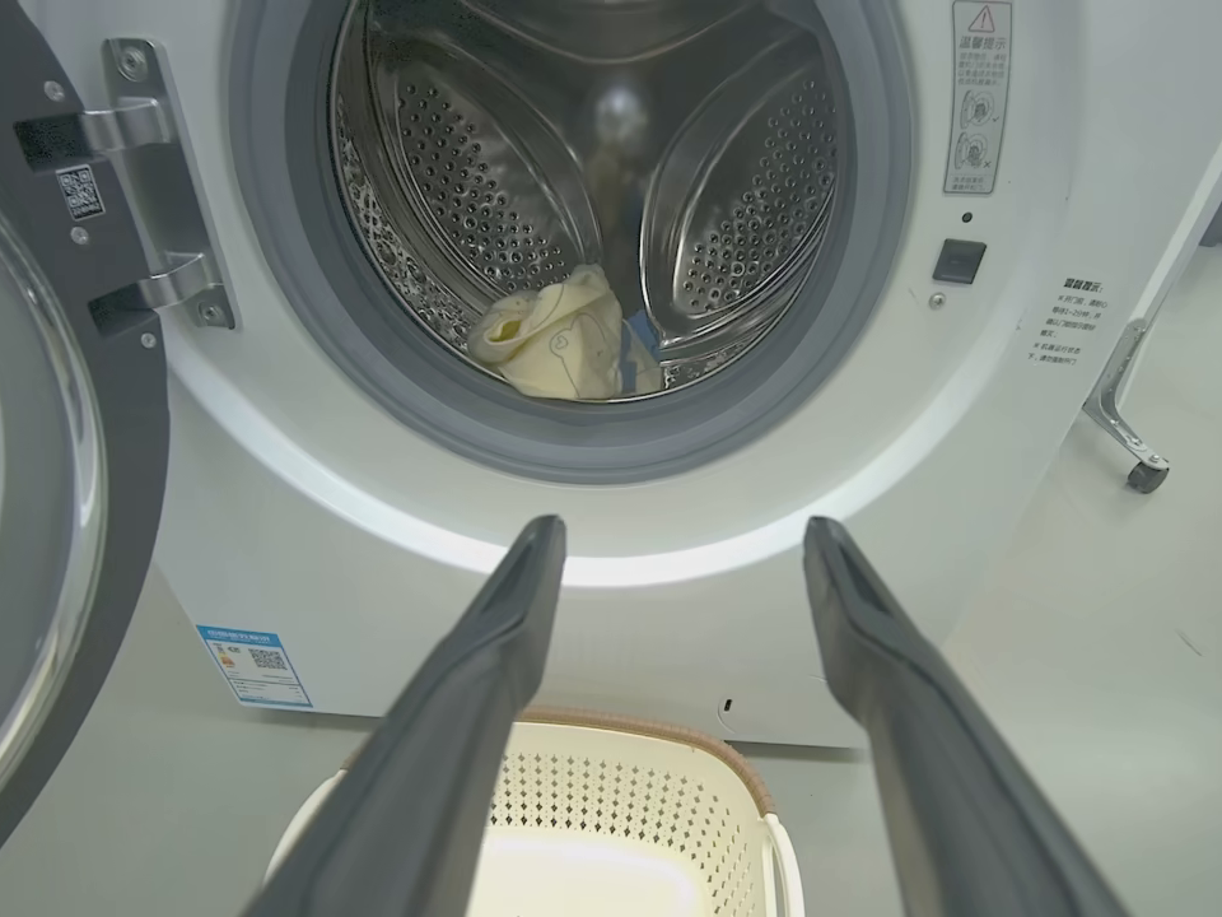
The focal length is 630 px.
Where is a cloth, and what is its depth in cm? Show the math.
Pixel: (553, 339)
Endpoints: (539, 290), (584, 399)
Size in the image = sqrt((584 - 539)^2 + (399 - 290)^2) = 118 px
Physical size ≈ 7.9 cm
Distance = focal length * physical size / size in the image = 630 * 7.9 / 118 = 42.2 cm
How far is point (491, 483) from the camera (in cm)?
40.2
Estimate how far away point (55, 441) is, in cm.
24.5
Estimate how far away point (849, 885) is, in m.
0.493
